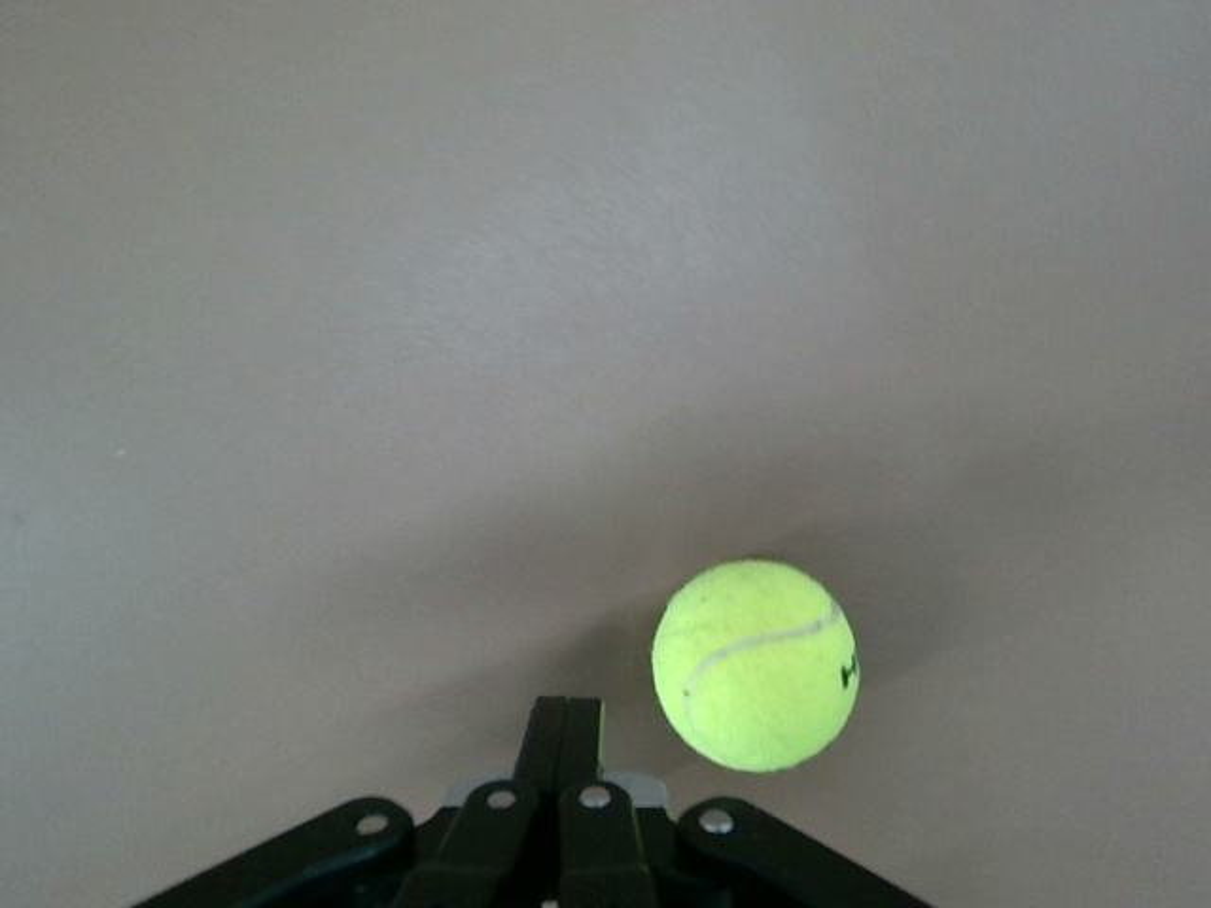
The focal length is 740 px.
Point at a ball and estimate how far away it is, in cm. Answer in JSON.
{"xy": [757, 664], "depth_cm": 21.4}
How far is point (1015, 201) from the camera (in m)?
0.252
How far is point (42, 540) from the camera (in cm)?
26.4
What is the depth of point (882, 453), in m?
0.262
